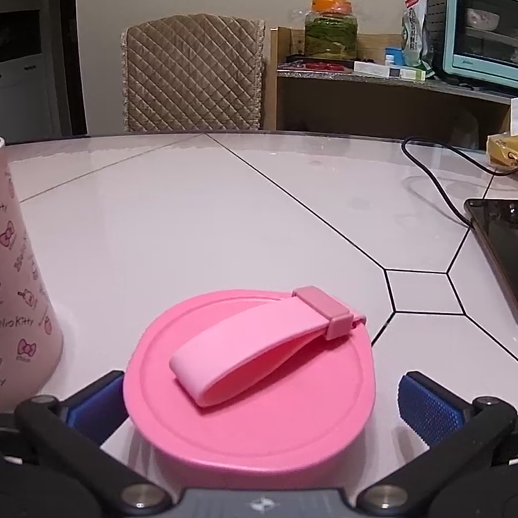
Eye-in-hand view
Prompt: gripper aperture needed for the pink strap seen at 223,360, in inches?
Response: roughly 0.9 in

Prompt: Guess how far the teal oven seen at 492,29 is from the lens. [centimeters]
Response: roughly 77.6 cm

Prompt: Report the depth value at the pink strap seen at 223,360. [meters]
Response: roughly 0.128 m

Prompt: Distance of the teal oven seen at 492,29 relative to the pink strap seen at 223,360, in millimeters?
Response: roughly 1081 mm

